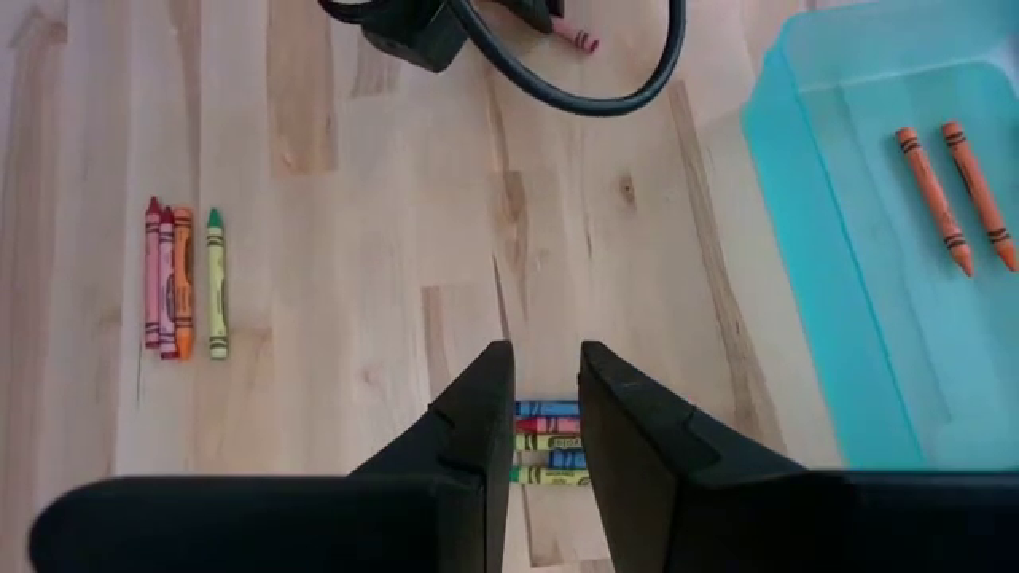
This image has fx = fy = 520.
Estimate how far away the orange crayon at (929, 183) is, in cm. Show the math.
True span ≈ 9.1 cm
Endpoints: (904, 129), (971, 275)
Span in pixels = sqrt((971 - 904)^2 + (275 - 129)^2) = 161 px
Depth = focal length * true span / span in pixels = 520 * 9.1 / 161 = 29.4 cm
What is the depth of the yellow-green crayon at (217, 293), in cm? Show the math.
True span ≈ 8.8 cm
Endpoints: (216, 210), (219, 358)
Span in pixels = sqrt((219 - 216)^2 + (358 - 210)^2) = 148 px
Depth = focal length * true span / span in pixels = 520 * 8.8 / 148 = 30.9 cm
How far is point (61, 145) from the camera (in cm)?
32.4
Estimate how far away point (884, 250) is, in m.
0.294
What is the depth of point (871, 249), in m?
0.295
